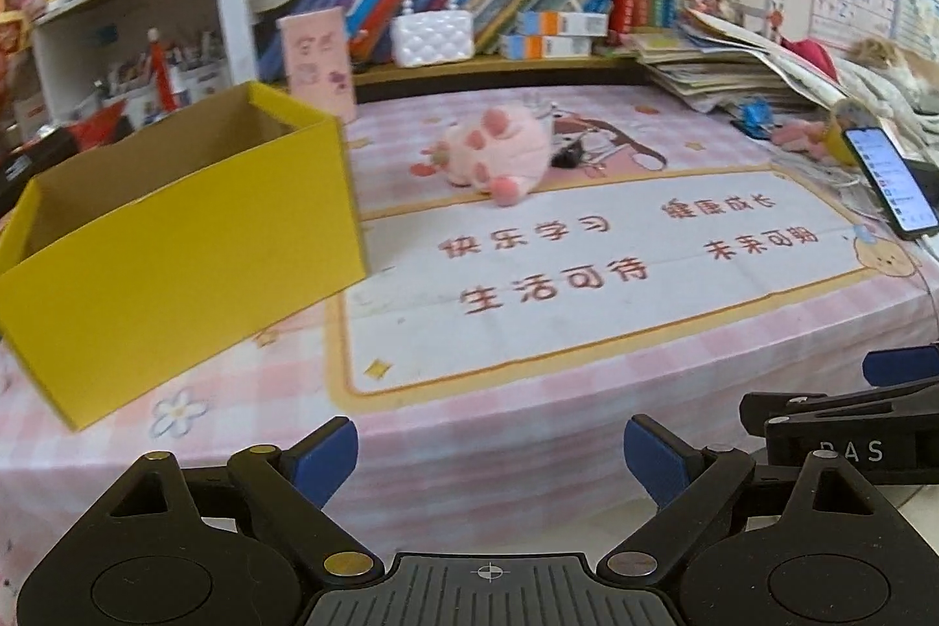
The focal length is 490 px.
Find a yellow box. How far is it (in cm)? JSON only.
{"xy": [157, 249], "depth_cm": 21.5}
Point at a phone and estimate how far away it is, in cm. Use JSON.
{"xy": [869, 150], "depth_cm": 43.0}
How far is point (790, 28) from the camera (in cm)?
101.9
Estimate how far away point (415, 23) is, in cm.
63.4
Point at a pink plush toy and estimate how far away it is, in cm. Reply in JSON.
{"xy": [498, 155], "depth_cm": 38.8}
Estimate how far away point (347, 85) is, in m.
0.569
